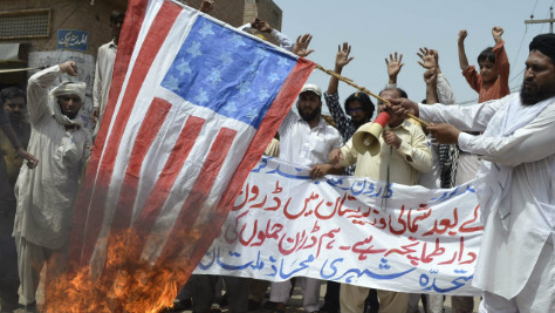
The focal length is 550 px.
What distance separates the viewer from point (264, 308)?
5.95m

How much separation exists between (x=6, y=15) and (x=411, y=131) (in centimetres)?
1072

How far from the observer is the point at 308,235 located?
17.0ft

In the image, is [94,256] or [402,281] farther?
[402,281]

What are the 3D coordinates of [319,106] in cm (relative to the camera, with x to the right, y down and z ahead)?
(44, -53, 575)

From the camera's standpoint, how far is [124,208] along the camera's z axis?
2995 millimetres

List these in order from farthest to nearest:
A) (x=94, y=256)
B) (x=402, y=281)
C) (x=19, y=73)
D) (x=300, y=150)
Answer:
(x=19, y=73)
(x=300, y=150)
(x=402, y=281)
(x=94, y=256)

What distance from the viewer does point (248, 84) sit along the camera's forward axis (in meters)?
3.31

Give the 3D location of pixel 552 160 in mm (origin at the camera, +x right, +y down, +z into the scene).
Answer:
(1595, 20, 3110)

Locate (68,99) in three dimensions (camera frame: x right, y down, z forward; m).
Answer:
(-1.92, -0.52, 5.16)

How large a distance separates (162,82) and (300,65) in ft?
2.81

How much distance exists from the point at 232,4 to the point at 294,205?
1316cm

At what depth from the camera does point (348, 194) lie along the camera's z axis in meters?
5.27

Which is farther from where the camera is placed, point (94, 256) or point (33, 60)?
point (33, 60)

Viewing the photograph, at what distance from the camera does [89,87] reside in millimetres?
11760

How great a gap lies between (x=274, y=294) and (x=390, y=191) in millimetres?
1532

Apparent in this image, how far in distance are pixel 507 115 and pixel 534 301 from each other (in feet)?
3.74

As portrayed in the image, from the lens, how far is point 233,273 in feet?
16.9

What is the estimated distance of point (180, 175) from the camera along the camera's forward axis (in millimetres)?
3071

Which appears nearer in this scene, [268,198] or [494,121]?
[494,121]

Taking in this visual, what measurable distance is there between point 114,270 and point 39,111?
267cm

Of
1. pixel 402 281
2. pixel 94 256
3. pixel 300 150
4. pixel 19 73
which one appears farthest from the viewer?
pixel 19 73

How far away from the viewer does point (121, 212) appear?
2.99 metres
